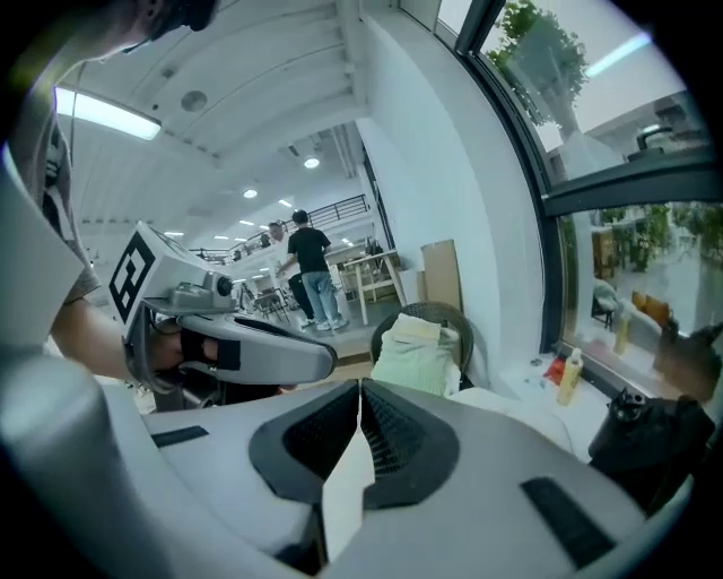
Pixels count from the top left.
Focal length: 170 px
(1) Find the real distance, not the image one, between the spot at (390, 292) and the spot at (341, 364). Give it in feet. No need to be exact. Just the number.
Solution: 5
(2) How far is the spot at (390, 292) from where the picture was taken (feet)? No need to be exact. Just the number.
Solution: 10
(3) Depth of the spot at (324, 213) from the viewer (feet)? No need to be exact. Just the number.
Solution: 22
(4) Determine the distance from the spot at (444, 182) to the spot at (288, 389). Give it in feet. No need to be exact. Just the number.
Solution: 3
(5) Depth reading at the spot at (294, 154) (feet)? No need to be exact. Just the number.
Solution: 14
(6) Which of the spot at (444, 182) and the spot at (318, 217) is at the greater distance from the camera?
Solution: spot at (318, 217)
